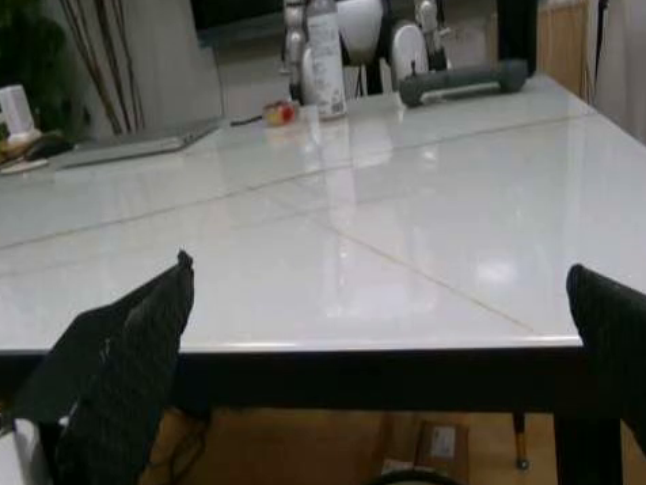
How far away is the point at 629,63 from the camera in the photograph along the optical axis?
1.596m

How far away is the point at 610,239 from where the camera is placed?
0.288 meters

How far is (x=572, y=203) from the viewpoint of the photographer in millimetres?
345

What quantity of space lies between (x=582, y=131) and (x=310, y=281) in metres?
0.361

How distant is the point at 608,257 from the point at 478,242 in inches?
3.27

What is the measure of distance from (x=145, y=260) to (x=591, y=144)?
0.451 m

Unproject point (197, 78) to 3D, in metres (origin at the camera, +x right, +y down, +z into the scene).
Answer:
(-0.766, -0.756, 2.751)

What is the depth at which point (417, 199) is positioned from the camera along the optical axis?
410 millimetres

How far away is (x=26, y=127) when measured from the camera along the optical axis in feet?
5.877

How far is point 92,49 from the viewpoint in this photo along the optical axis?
261.1 centimetres

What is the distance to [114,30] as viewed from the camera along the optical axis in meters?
2.708

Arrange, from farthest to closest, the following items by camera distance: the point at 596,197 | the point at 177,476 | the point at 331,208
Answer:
the point at 177,476, the point at 331,208, the point at 596,197

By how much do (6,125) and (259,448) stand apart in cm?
146.9

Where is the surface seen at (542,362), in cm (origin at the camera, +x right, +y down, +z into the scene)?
(11.5, 4.7, 22.4)

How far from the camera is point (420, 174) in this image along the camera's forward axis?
1.535ft

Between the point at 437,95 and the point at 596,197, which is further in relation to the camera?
the point at 437,95

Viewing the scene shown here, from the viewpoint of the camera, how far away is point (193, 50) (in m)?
2.709

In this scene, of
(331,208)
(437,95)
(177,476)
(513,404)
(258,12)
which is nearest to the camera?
(513,404)

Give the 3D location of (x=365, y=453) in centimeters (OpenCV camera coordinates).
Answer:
(12.9, 46.7, 128.1)

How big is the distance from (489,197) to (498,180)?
0.042m

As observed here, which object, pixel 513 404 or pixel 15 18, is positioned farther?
pixel 15 18

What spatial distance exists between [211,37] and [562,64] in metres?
1.820

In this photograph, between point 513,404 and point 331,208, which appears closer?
point 513,404
